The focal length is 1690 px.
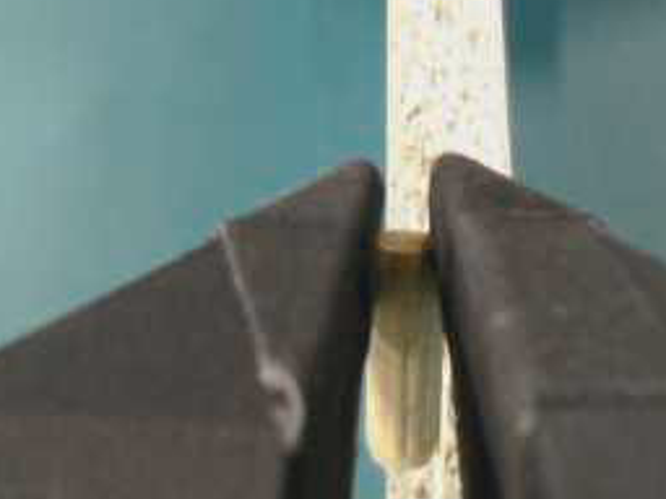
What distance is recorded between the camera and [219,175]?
27.2 centimetres

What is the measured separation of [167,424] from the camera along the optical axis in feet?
0.301

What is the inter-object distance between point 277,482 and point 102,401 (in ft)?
0.036

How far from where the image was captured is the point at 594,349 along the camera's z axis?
101 mm

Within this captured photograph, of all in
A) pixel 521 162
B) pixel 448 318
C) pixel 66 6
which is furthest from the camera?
pixel 66 6

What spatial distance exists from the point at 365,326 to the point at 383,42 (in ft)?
0.481

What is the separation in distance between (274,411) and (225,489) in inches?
0.45

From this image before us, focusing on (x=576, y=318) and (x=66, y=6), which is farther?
(x=66, y=6)

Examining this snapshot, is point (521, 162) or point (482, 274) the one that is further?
point (521, 162)

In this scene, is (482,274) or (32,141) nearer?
(482,274)

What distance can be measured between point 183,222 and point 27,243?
0.084ft

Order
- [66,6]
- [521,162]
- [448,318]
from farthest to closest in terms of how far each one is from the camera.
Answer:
1. [66,6]
2. [521,162]
3. [448,318]

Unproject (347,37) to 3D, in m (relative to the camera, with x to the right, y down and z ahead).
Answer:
(0.002, -0.036, 0.286)

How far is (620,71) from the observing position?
0.271 meters

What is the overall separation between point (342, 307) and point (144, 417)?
35mm

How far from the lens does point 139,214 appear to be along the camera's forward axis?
0.270m

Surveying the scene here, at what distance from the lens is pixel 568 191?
10.16 inches

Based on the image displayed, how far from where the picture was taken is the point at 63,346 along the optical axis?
4.09 inches

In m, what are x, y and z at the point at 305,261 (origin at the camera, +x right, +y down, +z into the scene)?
(-0.002, 0.001, 0.122)

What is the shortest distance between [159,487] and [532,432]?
2.1cm

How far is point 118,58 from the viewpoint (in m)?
0.293

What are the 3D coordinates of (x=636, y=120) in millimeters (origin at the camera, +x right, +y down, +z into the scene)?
(48, -20, 264)

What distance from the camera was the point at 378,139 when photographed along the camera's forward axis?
0.271 metres
